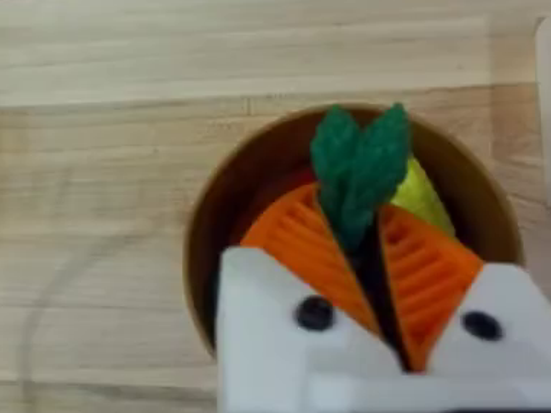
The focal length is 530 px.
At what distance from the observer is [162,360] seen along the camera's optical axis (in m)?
0.317

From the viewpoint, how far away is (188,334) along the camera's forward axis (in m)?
0.319

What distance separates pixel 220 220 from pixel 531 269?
182mm

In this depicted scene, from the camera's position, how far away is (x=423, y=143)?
0.814 ft

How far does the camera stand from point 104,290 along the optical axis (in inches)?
12.84

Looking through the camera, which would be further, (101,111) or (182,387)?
(101,111)

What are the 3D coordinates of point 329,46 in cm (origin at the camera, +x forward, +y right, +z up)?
(35.1, 3.5, 10.5)

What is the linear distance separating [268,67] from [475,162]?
166mm

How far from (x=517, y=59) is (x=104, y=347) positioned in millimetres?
311

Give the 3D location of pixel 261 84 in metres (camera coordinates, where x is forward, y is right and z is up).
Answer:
(0.348, -0.010, 0.081)

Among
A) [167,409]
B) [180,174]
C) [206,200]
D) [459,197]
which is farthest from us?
[180,174]

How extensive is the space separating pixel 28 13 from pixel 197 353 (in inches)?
10.73

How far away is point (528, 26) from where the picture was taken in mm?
347

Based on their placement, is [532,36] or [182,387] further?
[532,36]

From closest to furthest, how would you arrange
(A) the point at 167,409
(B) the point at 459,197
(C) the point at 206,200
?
(C) the point at 206,200 → (B) the point at 459,197 → (A) the point at 167,409

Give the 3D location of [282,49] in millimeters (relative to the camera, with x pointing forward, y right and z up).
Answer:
(352, 4, 105)

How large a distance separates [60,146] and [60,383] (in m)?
0.155

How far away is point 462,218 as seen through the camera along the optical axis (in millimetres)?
266

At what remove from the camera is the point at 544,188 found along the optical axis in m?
0.327

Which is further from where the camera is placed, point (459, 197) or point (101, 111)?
point (101, 111)

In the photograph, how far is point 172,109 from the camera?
0.348 metres

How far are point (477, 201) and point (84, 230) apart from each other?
232 mm

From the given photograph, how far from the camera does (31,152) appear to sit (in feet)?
1.137
